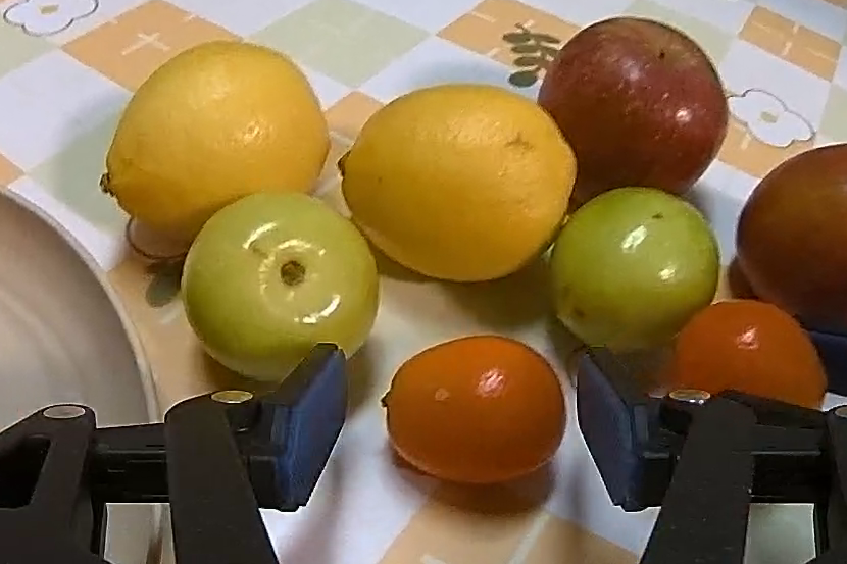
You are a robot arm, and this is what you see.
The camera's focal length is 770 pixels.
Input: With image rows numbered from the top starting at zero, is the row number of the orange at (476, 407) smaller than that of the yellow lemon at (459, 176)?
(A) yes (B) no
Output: B
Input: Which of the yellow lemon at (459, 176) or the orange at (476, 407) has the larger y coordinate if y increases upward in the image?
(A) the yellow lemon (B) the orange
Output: A
